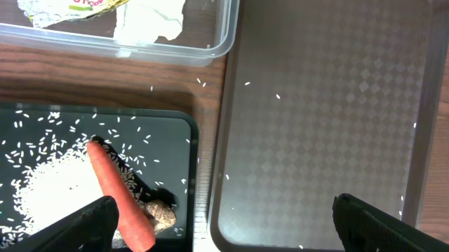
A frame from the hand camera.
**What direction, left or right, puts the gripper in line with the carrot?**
left

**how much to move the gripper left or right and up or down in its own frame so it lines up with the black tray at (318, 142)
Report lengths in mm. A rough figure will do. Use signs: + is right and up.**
(127, -85)

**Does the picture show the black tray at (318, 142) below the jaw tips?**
no

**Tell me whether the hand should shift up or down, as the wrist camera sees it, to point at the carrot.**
down

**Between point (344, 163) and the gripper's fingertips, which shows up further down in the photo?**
the gripper's fingertips

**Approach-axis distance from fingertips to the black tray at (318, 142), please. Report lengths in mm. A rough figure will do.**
200

